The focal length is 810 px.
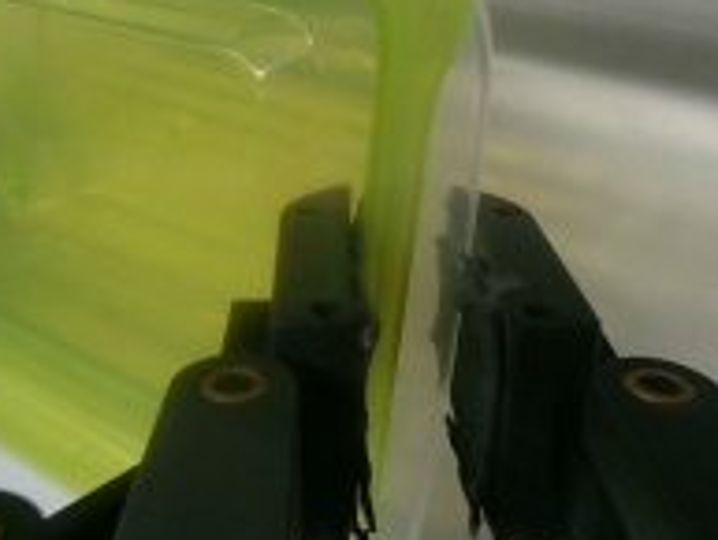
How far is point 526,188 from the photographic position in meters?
0.17

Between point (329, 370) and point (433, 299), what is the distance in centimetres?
2.2

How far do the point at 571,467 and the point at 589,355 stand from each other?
0.038 ft

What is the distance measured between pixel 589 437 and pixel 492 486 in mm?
13

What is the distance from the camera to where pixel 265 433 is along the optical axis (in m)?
0.07

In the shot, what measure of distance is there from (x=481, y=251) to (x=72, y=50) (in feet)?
0.35

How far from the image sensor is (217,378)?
0.07m

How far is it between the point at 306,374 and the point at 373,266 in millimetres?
22

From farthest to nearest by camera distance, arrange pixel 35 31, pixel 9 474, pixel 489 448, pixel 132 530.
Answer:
pixel 9 474 → pixel 35 31 → pixel 489 448 → pixel 132 530

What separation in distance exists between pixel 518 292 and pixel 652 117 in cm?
11.1

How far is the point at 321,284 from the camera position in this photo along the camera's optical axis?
84 mm

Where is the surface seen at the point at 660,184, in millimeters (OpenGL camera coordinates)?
(61, 18, -167)

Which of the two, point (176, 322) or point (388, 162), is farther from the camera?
point (176, 322)

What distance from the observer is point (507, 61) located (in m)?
0.19

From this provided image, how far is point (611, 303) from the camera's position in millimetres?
159

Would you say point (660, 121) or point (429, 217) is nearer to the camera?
point (429, 217)

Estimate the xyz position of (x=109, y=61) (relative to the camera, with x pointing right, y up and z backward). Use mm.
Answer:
(-50, 41, -156)

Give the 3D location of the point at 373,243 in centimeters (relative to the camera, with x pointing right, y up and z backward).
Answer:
(0.2, 0.3, -9.5)

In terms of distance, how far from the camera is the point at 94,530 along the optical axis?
6.5 cm

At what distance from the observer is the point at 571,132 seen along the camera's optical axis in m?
0.18

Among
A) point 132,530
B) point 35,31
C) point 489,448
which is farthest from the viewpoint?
point 35,31

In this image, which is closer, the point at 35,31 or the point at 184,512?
the point at 184,512

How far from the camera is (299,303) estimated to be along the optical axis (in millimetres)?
80
